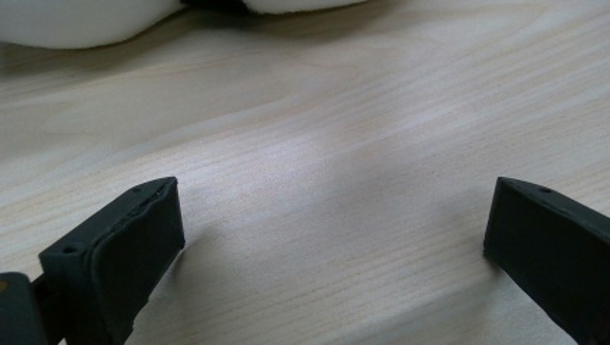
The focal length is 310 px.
**Need depth of the surface at (469, 259) from the camera. Use centimetres.**
9.7 centimetres

**At what distance from the camera does the surface at (101, 168) appear? Use centimetres.**
11.5 centimetres

**What's the distance from my viewpoint to the surface at (566, 112)? Use centimetres.**
11.9 centimetres

**Is the camera more than 5 centimetres away from the surface at (169, 121)? (yes/no)**
yes

